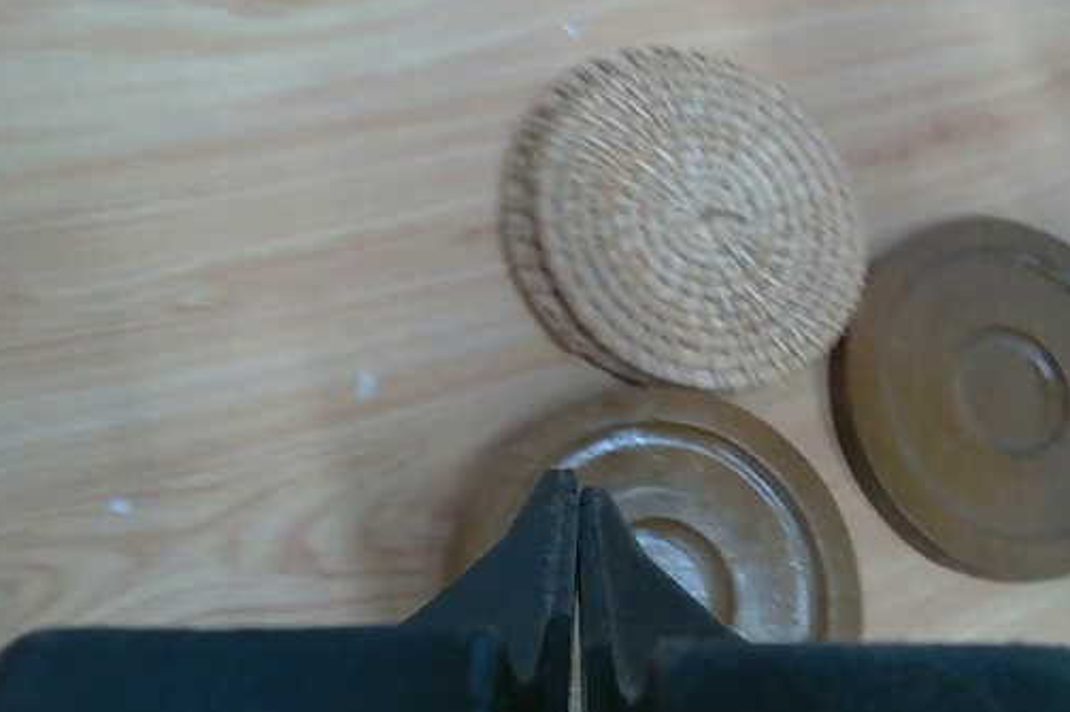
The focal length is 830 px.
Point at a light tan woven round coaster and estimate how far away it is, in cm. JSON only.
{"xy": [703, 239], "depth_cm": 23.1}
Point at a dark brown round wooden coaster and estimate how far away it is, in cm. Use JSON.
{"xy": [1000, 392], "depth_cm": 25.0}
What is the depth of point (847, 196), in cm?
24.4
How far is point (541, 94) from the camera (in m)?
0.245
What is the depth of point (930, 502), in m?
0.234
